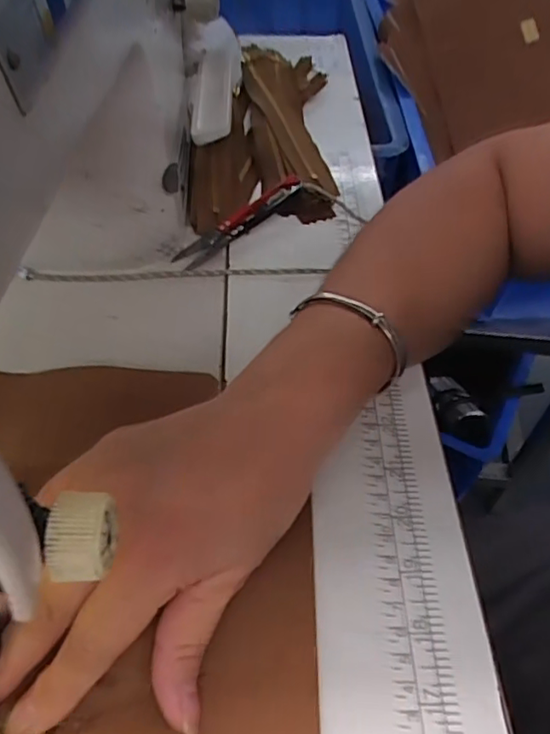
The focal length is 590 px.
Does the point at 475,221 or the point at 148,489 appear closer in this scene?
the point at 148,489

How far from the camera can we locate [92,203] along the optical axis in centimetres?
33.2

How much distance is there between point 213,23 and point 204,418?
293 millimetres

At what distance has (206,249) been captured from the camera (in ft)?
1.273

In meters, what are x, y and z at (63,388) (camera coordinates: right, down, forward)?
(-0.110, 0.011, 0.305)

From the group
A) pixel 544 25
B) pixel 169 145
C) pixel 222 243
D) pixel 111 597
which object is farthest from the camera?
pixel 544 25

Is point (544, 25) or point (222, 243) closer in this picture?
point (222, 243)

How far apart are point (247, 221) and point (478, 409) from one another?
511 millimetres

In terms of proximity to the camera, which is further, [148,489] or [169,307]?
[169,307]

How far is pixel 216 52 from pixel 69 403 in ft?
0.879

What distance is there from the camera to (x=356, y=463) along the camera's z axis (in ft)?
0.955

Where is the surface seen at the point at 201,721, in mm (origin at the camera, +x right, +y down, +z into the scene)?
(-27, 132, 218)

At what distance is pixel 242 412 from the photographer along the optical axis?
0.775ft

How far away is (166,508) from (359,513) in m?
0.106

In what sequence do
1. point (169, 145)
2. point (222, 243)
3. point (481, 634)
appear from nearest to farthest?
point (481, 634), point (169, 145), point (222, 243)

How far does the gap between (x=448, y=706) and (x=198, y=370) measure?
19.7 centimetres

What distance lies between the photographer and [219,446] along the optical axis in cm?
22.4

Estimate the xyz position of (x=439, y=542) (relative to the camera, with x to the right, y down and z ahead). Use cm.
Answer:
(7.5, 8.0, 26.6)

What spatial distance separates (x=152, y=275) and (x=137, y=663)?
22.2cm

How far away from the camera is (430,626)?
243 mm

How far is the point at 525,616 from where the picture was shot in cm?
38.8

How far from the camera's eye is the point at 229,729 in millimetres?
218

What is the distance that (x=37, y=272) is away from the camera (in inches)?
14.37
